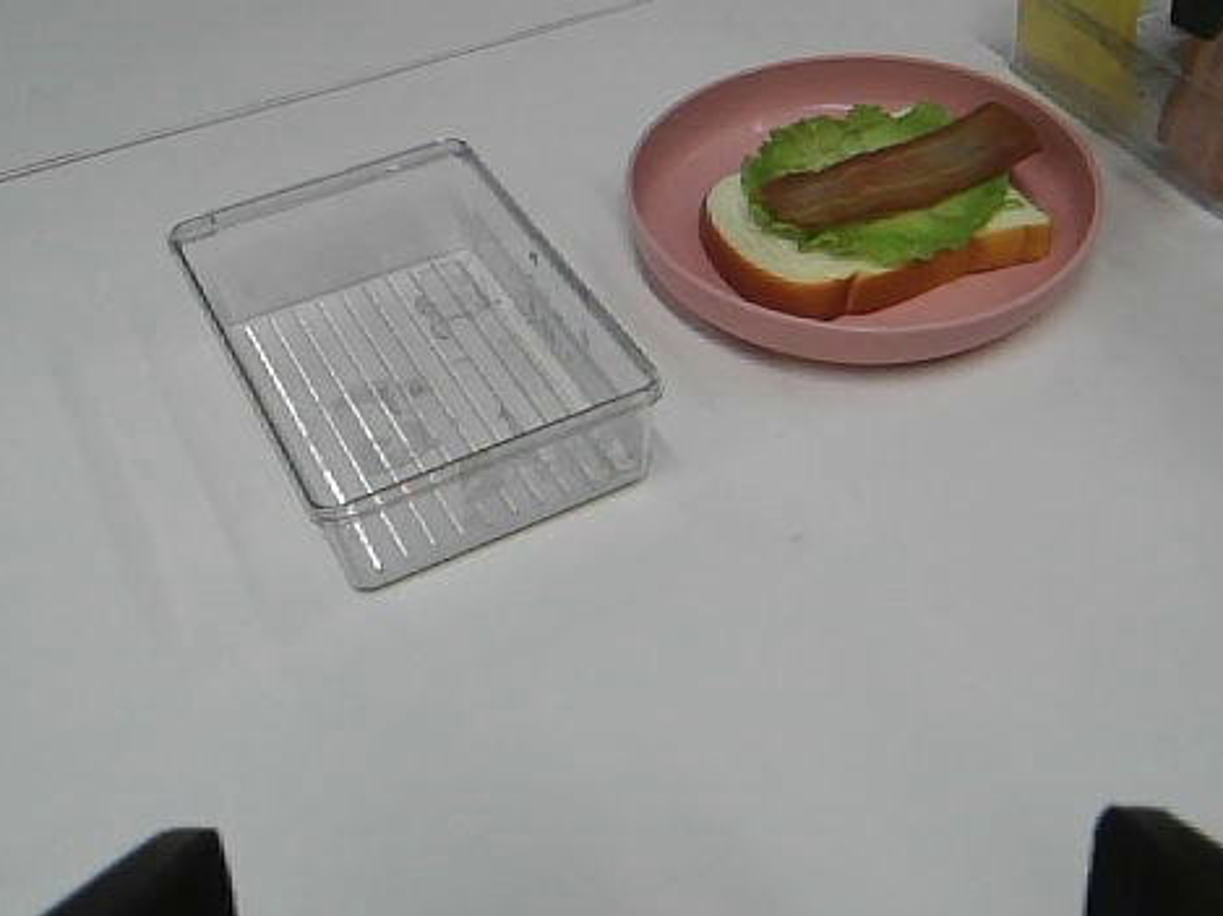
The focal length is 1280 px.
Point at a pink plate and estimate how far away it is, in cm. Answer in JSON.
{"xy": [700, 142], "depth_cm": 62.6}
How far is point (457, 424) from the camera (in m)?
0.521
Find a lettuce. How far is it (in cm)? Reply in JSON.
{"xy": [817, 142], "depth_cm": 59.8}
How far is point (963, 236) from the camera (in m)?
0.548
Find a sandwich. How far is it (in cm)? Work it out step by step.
Location: (869, 207)
Opposite edges: (706, 248), (1007, 172)
Span in the image = sqrt((1007 - 706)**2 + (248 - 172)**2) = 310 px
True span ~ 13.6 cm
Depth = focal length * true span / span in the image = 1280 * 13.6 / 310 = 56.2 cm
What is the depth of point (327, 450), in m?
0.514
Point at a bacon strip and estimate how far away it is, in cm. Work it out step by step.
Location: (945, 163)
Opposite edges: (781, 216), (1032, 128)
Span in the image = sqrt((1032 - 781)**2 + (216 - 128)**2) = 266 px
True span ~ 12.3 cm
Depth = focal length * true span / span in the image = 1280 * 12.3 / 266 = 59.2 cm
